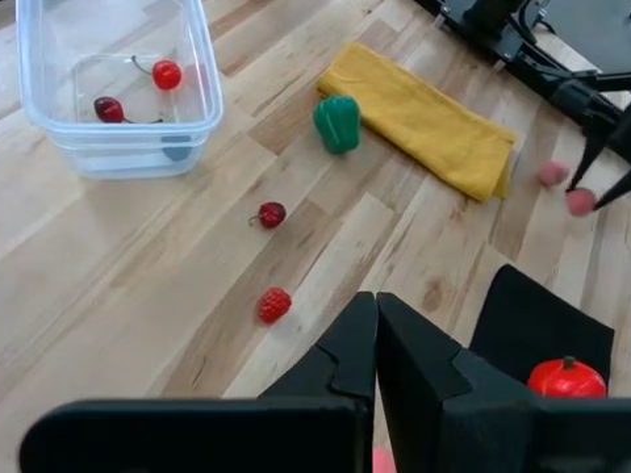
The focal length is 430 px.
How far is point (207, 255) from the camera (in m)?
0.343
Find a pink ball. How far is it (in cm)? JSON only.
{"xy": [581, 199], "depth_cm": 52.0}
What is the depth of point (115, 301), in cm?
30.5
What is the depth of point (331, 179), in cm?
42.0
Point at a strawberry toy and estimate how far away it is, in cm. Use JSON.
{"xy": [275, 302], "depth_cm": 32.7}
